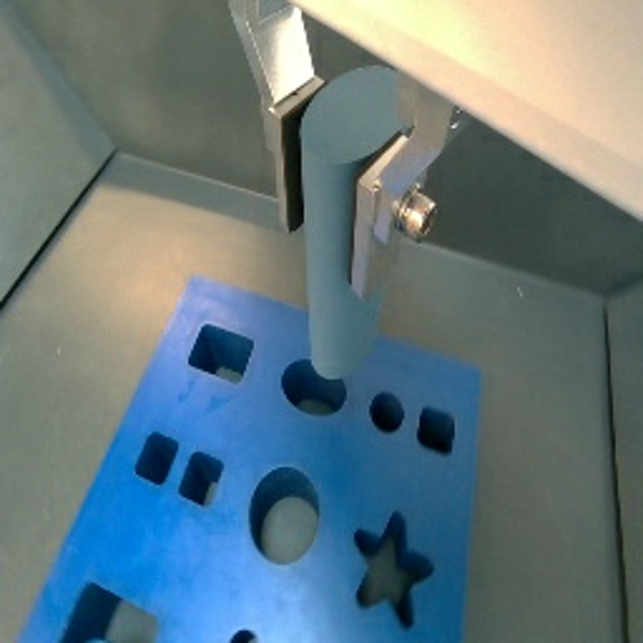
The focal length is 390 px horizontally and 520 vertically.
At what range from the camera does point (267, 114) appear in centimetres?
12.8

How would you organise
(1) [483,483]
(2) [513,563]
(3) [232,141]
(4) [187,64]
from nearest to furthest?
(2) [513,563]
(1) [483,483]
(4) [187,64]
(3) [232,141]

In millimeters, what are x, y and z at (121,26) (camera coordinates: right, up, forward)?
(-181, 208, 365)

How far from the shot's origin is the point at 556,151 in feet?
0.207

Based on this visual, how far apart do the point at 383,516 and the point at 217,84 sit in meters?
0.322

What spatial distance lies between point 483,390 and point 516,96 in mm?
288

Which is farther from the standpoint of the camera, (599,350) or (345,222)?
(599,350)

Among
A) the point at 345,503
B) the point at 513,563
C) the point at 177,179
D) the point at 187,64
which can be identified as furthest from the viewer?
the point at 177,179

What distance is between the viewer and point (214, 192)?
434mm

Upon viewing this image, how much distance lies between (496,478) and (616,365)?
0.130 meters

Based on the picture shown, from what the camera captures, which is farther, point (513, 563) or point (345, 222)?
point (513, 563)

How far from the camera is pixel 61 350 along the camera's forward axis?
35.0 cm

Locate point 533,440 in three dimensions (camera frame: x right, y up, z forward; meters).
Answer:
(0.171, -0.070, 0.303)

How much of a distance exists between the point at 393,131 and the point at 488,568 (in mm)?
244

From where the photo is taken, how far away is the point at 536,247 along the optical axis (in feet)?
1.157

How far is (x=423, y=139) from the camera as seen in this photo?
0.101 m

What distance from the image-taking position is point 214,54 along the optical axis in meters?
0.355

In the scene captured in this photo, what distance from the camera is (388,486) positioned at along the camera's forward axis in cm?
24.2

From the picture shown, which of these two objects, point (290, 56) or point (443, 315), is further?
point (443, 315)

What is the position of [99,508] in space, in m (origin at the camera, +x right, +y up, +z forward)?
(-0.133, -0.087, 0.240)

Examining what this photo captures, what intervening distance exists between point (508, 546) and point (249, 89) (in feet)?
1.170

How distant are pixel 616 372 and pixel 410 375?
0.598 ft

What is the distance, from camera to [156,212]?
1.387 feet
